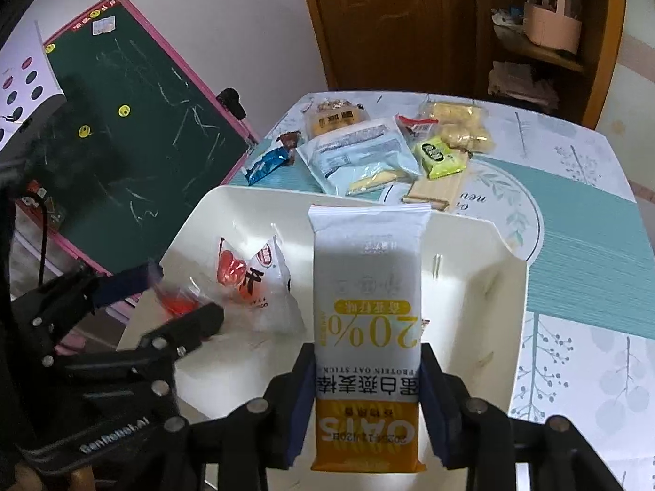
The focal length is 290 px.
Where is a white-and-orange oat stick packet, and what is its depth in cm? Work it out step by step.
Pixel: (368, 265)
Edge pixels: (315, 338), (420, 338)
Apparent size = 420 - 315 = 105 px
Physical size ≈ 3.9 cm
Depth = focal length × physical size / apparent size = 290 × 3.9 / 105 = 10.8 cm
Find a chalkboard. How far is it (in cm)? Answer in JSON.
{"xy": [141, 139], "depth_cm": 43.4}
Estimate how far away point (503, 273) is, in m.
0.222
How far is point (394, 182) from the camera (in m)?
0.361
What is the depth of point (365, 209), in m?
0.112
